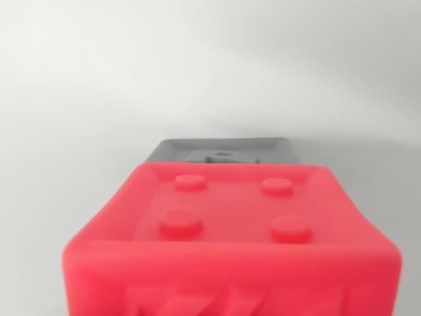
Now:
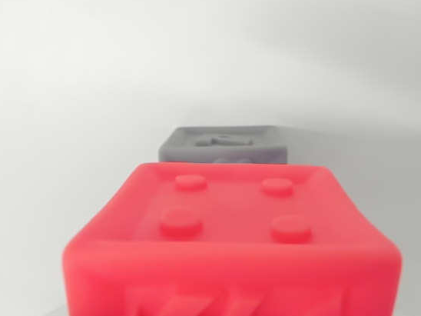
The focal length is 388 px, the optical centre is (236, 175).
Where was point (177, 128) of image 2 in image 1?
[164, 141]
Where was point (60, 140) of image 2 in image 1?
[14, 156]
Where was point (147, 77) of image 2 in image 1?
[123, 75]
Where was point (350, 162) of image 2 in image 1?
[382, 183]
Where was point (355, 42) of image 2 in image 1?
[391, 31]
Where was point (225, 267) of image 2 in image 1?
moved
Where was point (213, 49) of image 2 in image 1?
[207, 40]
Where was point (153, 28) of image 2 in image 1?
[130, 11]
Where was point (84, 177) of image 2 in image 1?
[45, 201]
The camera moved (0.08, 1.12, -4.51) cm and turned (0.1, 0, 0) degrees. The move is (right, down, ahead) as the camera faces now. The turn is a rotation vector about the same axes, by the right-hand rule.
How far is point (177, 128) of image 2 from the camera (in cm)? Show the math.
Same point in image 1: (164, 141)
Lens distortion: small
With the camera's turn undone = (164, 141) rotated by (-0.1, 0, 0) degrees = (164, 142)
Disparity in y = 142 − 128 = 14 px
Pixels from centre = 142 − 175 = -33 px
Depth = (focal length × move down − pixels from centre × move ahead) / disparity = (388 × 1.12 − (-33) × (-4.51)) / 14 = (434.56 − 148.83) / 14 = 285.73 / 14 = 20.4 cm
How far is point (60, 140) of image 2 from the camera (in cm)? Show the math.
Same point in image 1: (14, 156)
Lens distortion: small
With the camera's turn undone = (14, 156) rotated by (-0.1, 0, 0) degrees = (14, 157)
Disparity in x = 14 − 60 = -46 px
Pixels from centre = 14 − 236 = -222 px
Depth = (focal length × move right − pixels from centre × move ahead) / disparity = (388 × 0.08 − (-222) × (-4.51)) / (-46) = (31.04 − 1001.22) / (-46) = -970.18 / (-46) = 21.1 cm
